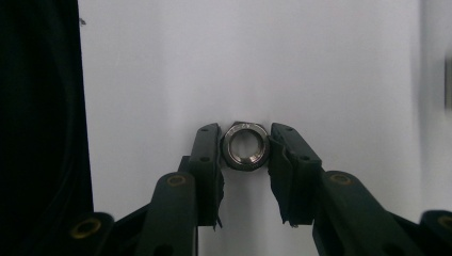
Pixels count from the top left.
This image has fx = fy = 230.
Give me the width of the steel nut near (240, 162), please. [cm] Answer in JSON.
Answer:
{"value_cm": 1.8}
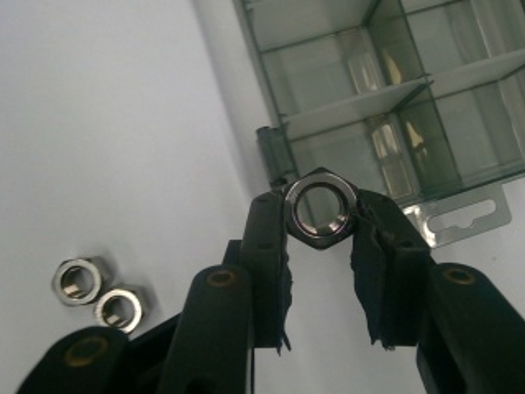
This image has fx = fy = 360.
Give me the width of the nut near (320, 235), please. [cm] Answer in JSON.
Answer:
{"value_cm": 1.9}
